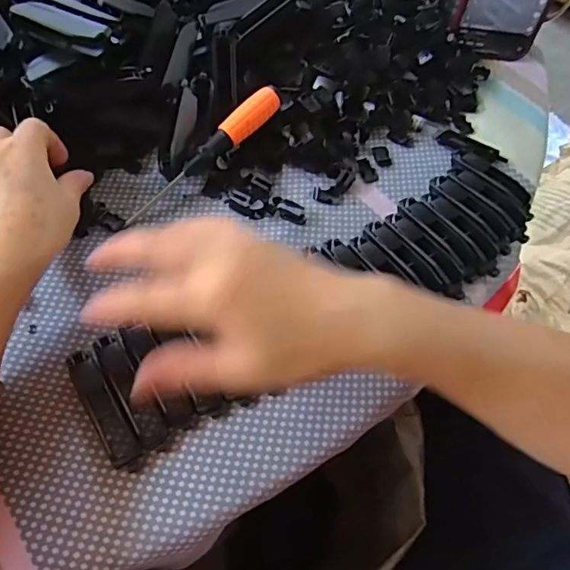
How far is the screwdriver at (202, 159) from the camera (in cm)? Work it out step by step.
Edges: (122, 230), (276, 92)
Physical size across the line of sight ≈ 15.7 cm
Apparent size = √((276 − 122)² + (230 − 92)²) = 207 px
Focal length ≈ 510 px
Distance from the camera = focal length × physical size ÷ apparent size = 510 × 15.7 ÷ 207 = 38.7 cm
